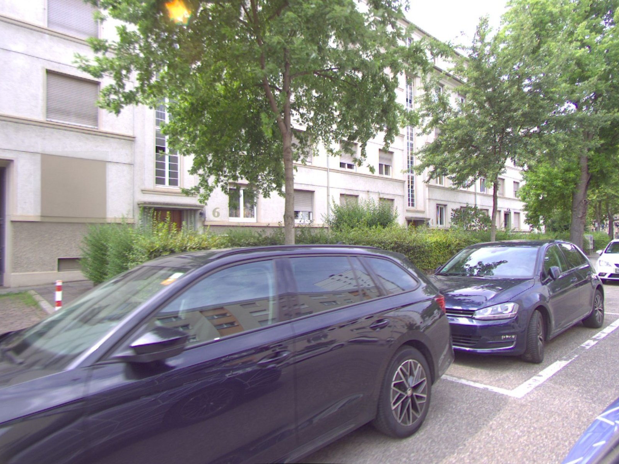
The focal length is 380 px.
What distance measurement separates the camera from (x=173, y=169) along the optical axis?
51.3ft

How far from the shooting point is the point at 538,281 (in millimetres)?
4908

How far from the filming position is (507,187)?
122ft

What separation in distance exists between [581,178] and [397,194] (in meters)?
10.6

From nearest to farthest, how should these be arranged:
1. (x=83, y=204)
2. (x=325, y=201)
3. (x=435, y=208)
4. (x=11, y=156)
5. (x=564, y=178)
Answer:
(x=11, y=156) < (x=83, y=204) < (x=325, y=201) < (x=564, y=178) < (x=435, y=208)

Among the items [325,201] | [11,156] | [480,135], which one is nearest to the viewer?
[11,156]

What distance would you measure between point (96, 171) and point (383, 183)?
16286mm

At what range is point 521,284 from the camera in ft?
15.9

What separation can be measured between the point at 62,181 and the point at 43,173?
629mm

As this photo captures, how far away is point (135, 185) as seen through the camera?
46.9 ft

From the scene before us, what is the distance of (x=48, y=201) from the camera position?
12730 millimetres

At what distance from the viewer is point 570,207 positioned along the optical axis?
2544 centimetres

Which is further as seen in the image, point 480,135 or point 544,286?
point 480,135

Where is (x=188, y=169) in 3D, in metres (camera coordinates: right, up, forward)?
(-3.45, 1.73, 10.89)

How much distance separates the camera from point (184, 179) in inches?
619

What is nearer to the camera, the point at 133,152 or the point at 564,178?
the point at 133,152

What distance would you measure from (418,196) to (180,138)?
20.3 m

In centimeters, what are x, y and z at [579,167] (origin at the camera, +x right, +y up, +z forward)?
(1595, 367, 2303)

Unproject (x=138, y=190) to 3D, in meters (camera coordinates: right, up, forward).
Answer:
(-6.46, 1.50, 14.35)

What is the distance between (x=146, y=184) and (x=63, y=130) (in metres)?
3.18

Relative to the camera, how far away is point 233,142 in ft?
32.2

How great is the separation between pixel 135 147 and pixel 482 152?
500 inches

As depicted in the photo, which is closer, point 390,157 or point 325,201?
point 325,201
